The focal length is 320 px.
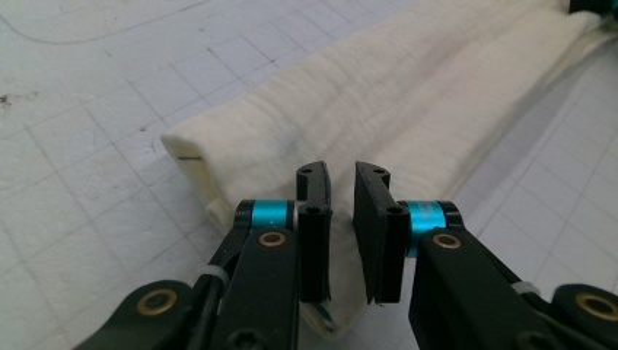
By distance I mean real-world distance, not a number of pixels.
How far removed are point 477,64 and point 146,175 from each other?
0.569ft

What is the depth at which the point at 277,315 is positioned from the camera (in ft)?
0.159

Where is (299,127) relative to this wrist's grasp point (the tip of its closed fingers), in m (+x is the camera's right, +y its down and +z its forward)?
(-0.013, -0.025, 0.003)

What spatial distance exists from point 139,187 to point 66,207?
0.023 meters

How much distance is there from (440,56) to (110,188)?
16.7 cm

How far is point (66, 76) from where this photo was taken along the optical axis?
0.132m

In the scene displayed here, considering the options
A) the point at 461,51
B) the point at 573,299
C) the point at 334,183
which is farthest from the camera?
the point at 461,51

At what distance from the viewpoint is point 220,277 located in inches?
2.55

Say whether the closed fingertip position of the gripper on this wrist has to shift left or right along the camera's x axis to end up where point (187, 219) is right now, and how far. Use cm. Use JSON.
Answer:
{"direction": "left", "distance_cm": 5.1}

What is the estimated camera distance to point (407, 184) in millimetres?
110

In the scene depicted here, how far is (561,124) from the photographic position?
0.163 m

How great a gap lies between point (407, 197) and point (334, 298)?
0.136ft

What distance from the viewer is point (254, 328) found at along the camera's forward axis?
0.152ft

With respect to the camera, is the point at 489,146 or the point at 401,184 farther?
the point at 489,146

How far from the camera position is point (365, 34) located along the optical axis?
0.541 ft

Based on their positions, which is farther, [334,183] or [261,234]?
[334,183]

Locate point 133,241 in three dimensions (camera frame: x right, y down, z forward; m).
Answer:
(-0.057, 0.022, 0.102)

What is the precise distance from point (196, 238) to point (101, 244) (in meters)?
0.029

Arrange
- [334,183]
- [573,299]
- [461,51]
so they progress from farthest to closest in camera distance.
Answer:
[461,51]
[334,183]
[573,299]

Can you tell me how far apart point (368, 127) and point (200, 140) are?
0.216ft

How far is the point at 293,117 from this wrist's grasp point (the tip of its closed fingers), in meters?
0.033

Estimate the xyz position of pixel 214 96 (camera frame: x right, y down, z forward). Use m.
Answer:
(-0.041, -0.034, 0.138)

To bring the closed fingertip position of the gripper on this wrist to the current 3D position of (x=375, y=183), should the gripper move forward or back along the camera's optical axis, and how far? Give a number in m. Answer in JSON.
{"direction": "back", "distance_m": 0.025}

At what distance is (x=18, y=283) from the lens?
0.092m

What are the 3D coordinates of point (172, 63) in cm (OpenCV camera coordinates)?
(-6.3, -5.1, 14.4)

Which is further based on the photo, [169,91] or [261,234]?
[169,91]

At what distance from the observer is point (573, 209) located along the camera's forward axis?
0.137m
